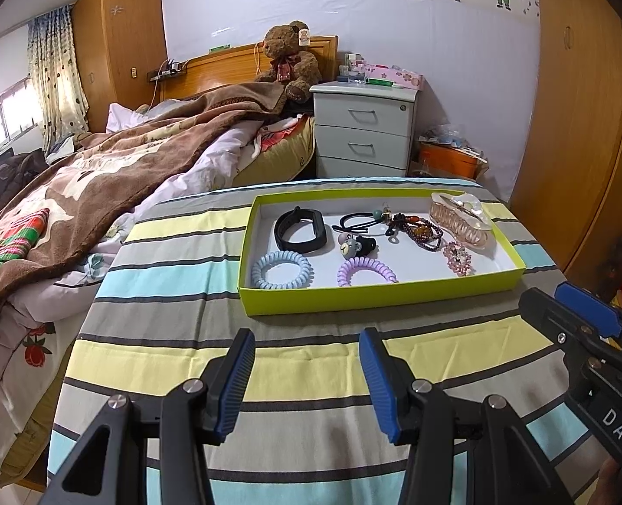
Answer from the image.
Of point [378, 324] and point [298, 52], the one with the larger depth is point [298, 52].
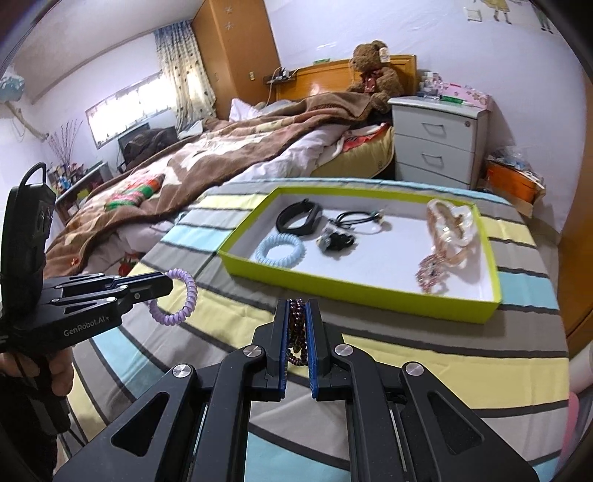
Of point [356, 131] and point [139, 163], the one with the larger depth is point [139, 163].
